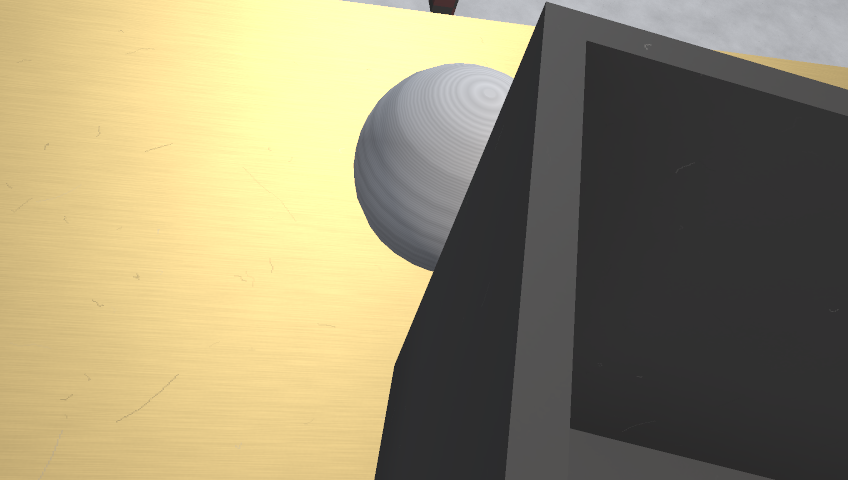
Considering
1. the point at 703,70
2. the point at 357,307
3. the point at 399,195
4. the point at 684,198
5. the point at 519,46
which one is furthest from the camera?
the point at 519,46

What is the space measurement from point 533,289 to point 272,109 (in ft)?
0.646

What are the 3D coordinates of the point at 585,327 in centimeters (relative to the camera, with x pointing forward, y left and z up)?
(24.8, -3.7, -2.0)

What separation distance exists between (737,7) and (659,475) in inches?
68.62

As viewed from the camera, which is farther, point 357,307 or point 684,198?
point 357,307

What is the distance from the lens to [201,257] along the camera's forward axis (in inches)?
11.39

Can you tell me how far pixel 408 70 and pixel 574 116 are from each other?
0.189 meters

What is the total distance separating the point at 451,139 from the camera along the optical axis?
26.6 centimetres

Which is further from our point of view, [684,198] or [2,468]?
[2,468]

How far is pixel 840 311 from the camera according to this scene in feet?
0.765

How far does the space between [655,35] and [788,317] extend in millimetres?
78

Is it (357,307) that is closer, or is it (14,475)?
(14,475)

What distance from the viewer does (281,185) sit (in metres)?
0.312

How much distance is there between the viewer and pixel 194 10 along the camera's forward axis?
35.1 centimetres

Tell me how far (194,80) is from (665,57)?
179 millimetres

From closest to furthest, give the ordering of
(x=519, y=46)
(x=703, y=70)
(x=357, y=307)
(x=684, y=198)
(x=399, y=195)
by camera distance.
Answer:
1. (x=703, y=70)
2. (x=684, y=198)
3. (x=399, y=195)
4. (x=357, y=307)
5. (x=519, y=46)

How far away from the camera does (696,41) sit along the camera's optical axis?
1791 mm

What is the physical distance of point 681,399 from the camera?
264mm

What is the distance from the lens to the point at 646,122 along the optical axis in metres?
0.201

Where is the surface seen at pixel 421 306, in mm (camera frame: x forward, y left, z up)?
(258, 1, -16)

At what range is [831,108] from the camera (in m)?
0.194

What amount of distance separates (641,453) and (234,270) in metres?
0.117

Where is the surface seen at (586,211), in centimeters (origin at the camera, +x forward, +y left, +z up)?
(22.0, -3.3, 0.6)
